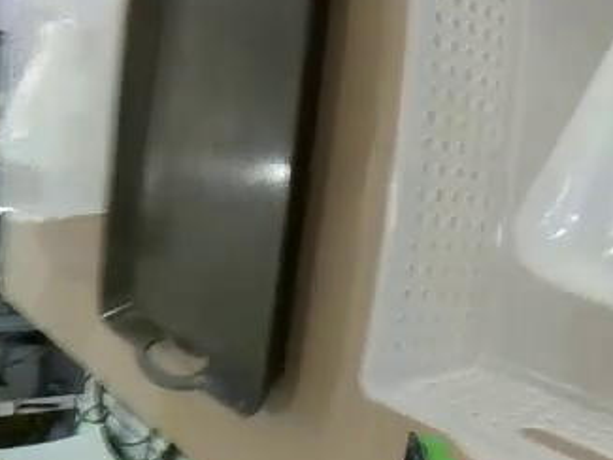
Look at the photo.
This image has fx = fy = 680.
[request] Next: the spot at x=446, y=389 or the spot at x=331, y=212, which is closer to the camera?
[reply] the spot at x=446, y=389
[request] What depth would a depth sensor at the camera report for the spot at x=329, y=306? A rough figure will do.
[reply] roughly 46cm
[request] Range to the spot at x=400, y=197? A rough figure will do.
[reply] roughly 31cm
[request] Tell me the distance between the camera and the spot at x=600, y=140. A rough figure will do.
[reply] roughly 25cm
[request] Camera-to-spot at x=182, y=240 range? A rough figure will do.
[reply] roughly 60cm
